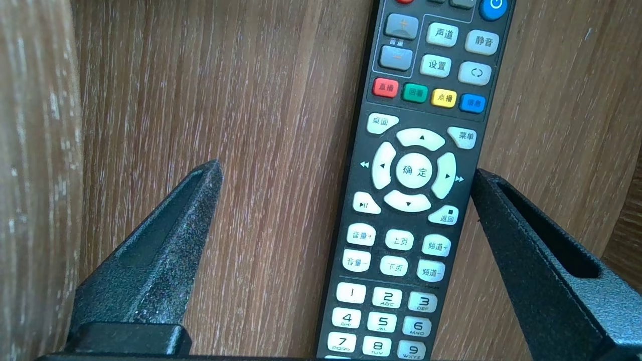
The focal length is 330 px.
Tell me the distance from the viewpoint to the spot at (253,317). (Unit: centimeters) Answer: 15.2 cm or so.
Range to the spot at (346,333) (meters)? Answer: The camera is 0.137 m from the spot at (346,333).
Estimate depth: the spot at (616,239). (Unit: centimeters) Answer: Around 14.7 cm.
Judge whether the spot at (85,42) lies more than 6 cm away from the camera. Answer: yep
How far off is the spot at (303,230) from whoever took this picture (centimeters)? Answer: Estimated at 14.3 cm.
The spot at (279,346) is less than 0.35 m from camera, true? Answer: yep
